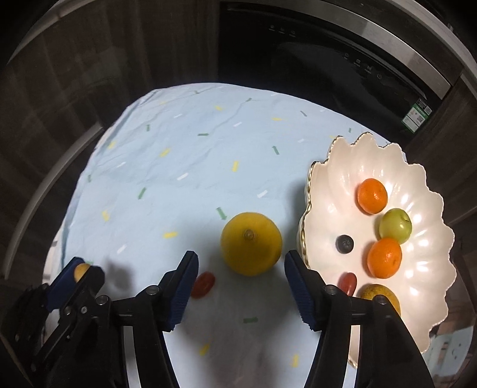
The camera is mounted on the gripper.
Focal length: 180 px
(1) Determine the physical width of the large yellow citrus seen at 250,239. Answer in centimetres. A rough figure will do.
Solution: roughly 5 centimetres
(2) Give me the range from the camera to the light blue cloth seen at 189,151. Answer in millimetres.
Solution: roughly 224 millimetres
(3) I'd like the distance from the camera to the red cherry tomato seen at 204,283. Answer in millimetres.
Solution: roughly 156 millimetres
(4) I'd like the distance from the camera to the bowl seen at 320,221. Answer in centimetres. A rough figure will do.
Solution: roughly 18 centimetres
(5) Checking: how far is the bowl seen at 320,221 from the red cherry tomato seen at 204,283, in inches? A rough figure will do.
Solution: roughly 5 inches
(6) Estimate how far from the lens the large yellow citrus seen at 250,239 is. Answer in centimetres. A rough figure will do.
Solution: roughly 14 centimetres
